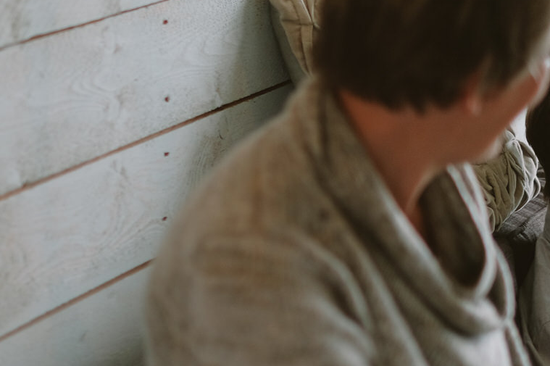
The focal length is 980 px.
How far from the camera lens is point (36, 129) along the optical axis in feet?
4.10

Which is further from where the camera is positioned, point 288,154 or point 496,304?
point 496,304

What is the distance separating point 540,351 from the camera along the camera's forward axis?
1.50 m

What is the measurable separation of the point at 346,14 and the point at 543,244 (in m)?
0.99

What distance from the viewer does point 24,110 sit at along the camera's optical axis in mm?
1228

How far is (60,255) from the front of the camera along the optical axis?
1.33 meters

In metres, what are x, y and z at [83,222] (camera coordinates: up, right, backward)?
(-0.05, -0.27, -1.35)

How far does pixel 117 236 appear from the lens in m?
1.41

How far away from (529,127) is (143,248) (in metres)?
0.74

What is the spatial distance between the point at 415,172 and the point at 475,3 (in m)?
0.18

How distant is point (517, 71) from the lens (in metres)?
0.80

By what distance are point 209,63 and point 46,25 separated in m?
0.31

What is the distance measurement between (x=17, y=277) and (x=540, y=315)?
0.79m

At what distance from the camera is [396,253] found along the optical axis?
2.58 ft

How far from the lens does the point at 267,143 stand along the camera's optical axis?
30.5 inches

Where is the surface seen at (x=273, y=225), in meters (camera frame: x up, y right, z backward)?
(-0.03, 0.00, -0.71)

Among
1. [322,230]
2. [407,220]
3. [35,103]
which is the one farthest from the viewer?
[35,103]

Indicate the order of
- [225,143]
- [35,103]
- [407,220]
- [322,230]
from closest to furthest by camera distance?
[322,230] → [407,220] → [35,103] → [225,143]

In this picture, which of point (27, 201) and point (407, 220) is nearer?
point (407, 220)

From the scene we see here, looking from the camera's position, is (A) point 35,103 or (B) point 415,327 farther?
(A) point 35,103

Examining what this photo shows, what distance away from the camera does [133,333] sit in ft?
4.86

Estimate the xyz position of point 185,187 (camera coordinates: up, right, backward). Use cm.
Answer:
(-1, -14, -149)

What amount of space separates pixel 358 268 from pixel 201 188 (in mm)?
137
